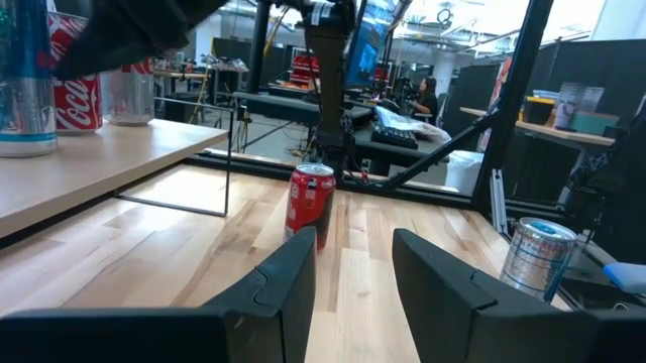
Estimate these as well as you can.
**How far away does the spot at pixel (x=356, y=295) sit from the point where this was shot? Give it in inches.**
15.8

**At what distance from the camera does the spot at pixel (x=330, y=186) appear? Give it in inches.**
17.8

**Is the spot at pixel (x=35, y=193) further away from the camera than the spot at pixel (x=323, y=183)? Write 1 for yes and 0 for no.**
0

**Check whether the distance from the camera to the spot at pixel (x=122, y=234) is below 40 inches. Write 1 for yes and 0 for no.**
1

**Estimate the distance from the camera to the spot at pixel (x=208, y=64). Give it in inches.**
161.0

